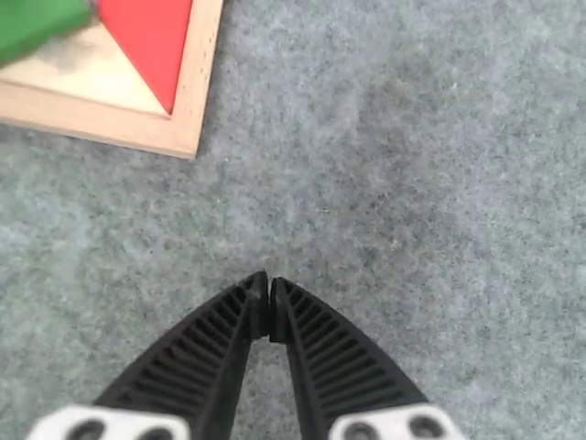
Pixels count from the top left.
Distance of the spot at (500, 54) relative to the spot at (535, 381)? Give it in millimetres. Approximately 135mm.
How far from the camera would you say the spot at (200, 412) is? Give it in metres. Approximately 0.077m.
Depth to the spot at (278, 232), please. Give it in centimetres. Approximately 14.2cm.
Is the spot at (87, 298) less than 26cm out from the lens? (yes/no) Yes.
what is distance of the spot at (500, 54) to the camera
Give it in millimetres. Approximately 174mm.
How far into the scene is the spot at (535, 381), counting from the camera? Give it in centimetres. Approximately 16.6cm.
